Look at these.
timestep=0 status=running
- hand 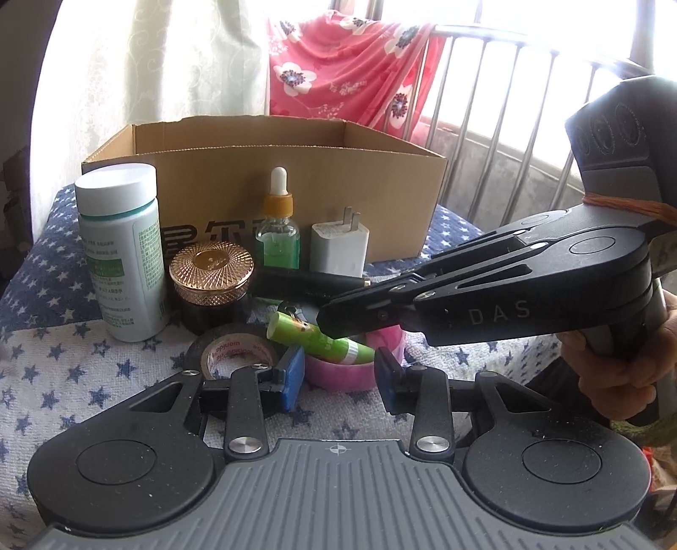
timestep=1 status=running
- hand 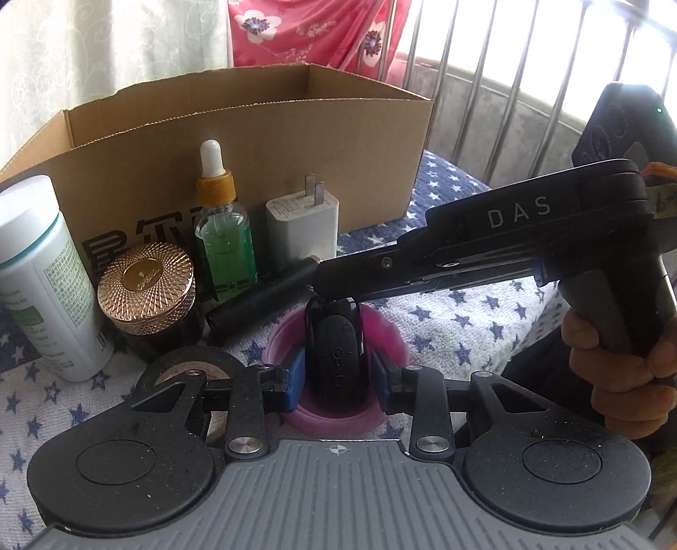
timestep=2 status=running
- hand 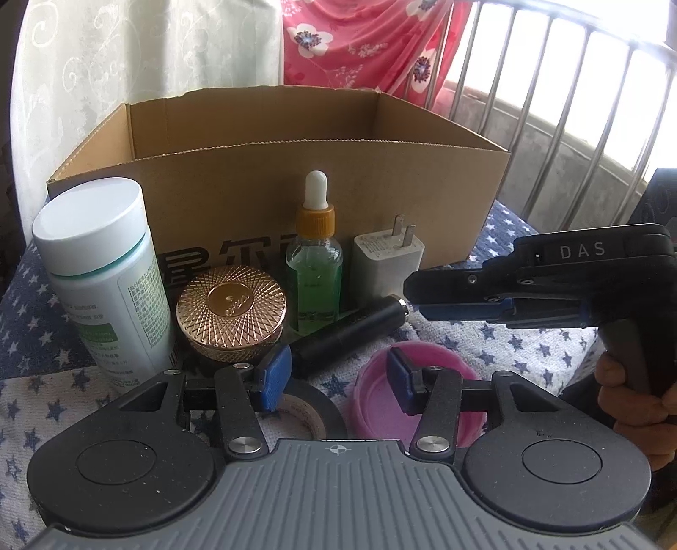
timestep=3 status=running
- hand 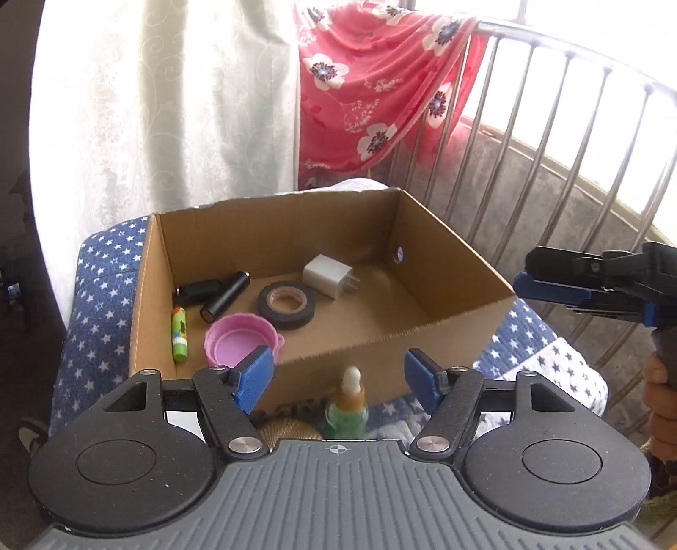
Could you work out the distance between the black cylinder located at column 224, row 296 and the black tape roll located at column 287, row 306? That's roughly 2.7 inches.
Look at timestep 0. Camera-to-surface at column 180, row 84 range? About 30.8 inches from the camera.
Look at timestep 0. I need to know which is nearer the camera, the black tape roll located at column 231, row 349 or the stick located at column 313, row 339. The stick is the nearer one.
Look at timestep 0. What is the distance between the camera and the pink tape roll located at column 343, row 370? It's about 6.3 inches away.
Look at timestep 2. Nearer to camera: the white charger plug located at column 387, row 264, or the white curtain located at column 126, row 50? The white charger plug is in front.
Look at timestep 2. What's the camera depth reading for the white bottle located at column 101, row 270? 3.5 inches from the camera.
